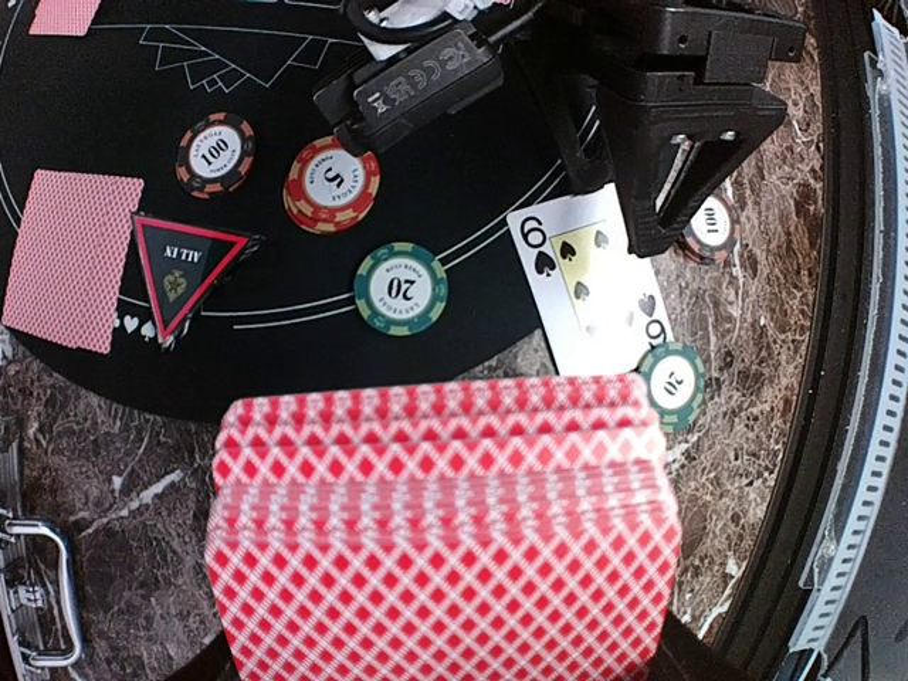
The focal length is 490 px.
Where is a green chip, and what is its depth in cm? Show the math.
Pixel: (402, 280)
Edges: (355, 289), (447, 289)
Apparent size = 447 - 355 = 92 px
Physical size ≈ 3.9 cm
Depth = focal length · physical size / apparent size = 490 · 3.9 / 92 = 20.8 cm
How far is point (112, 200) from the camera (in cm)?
19.9
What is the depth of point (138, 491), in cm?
20.6
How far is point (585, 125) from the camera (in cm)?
19.2
